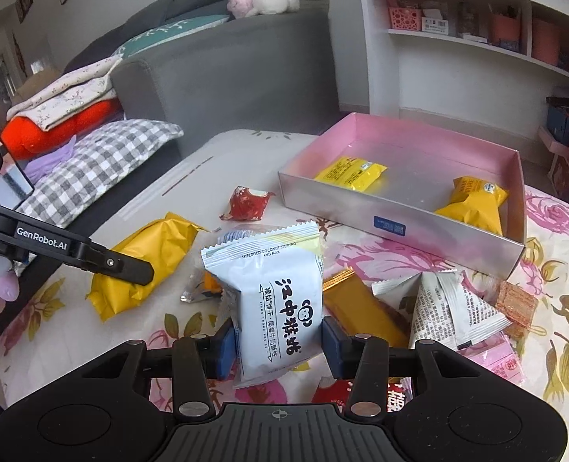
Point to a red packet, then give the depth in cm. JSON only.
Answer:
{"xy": [247, 203], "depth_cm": 30.2}

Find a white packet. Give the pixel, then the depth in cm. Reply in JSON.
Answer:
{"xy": [276, 288], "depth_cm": 11.8}

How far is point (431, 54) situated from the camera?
0.875 m

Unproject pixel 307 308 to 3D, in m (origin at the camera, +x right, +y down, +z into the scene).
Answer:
(0.010, 0.033, 0.122)

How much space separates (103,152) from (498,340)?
58.5 centimetres

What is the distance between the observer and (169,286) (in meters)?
0.273

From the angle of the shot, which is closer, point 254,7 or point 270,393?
point 270,393

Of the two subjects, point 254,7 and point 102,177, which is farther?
point 254,7

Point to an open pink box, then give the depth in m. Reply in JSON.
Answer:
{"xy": [398, 217], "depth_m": 0.246}

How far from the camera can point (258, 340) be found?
116 millimetres

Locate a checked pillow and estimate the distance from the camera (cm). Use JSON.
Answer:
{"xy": [107, 166], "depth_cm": 42.5}

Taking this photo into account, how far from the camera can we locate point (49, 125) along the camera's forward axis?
0.430 m

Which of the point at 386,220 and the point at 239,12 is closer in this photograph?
the point at 386,220

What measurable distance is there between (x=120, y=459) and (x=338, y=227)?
0.920ft

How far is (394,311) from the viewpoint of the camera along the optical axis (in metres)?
0.202

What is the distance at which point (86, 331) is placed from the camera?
24.2cm

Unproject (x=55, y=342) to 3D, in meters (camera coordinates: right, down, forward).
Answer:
(-0.253, 0.118, 0.233)

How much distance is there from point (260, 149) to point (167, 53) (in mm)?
304

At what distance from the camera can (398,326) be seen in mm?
192

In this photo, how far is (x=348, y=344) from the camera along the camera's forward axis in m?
0.097

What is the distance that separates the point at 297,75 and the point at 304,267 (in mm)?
892
